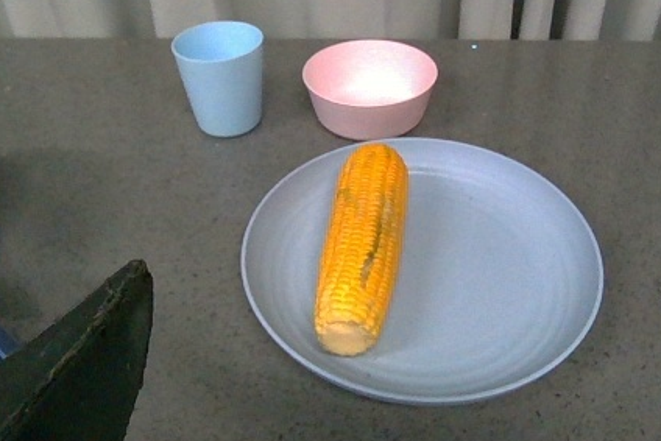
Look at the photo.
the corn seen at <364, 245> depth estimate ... 14 inches
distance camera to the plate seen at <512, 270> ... 16 inches
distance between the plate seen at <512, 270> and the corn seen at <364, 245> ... 4 inches
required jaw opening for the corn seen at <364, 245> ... 2 inches
